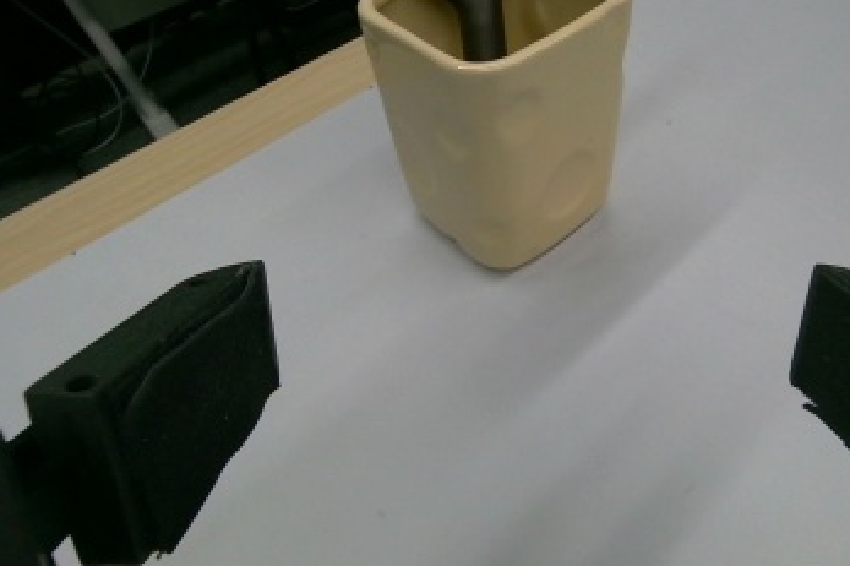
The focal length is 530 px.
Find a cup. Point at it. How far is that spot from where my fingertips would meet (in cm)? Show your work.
Where the fingertips would meet: at (542, 314), depth ≈ 11.4 cm
Cup: at (500, 121), depth ≈ 17.9 cm
Forward = object depth − fingertip depth = 17.9 − 11.4 = 6.5 cm
Right of the fingertips ≈ -0.8 cm
Down from the fingertips ≈ -6.1 cm
Total distance = √(forward² + right² + down²) = √(6.5² + (-0.8)² + (-6.1)²) = 8.9 cm
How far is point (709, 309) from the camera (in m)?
0.23
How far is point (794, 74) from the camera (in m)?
0.33
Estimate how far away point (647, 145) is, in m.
0.30
